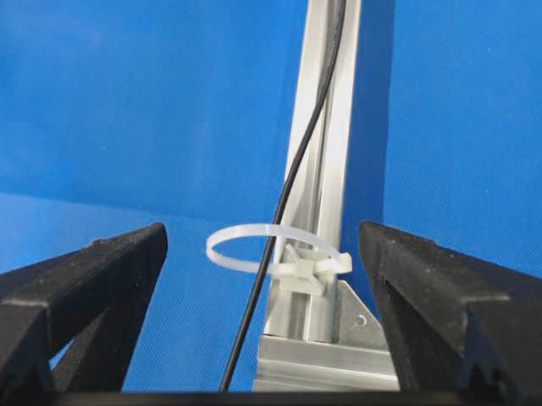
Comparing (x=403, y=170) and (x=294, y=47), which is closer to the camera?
(x=403, y=170)

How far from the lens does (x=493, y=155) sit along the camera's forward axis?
293 mm

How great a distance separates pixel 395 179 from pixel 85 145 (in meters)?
0.169

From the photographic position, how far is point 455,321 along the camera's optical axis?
9.0 cm

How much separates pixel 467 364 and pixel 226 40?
0.281 metres

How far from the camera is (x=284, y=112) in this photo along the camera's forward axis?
30.9 centimetres

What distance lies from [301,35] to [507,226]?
160 mm

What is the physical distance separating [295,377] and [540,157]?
176mm

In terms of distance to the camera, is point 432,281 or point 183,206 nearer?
point 432,281

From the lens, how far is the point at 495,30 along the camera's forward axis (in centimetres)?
32.5

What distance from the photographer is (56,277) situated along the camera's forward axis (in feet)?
0.313

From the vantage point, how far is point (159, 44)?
331mm

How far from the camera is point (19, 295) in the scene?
8.6cm

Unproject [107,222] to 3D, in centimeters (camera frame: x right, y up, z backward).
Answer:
(-8.3, -0.6, -28.5)

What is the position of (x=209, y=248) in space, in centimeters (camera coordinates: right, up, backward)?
(-2.2, -1.4, -20.8)

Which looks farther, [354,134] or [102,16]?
[102,16]

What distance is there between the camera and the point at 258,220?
11.14 inches

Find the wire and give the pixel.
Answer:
(280,209)
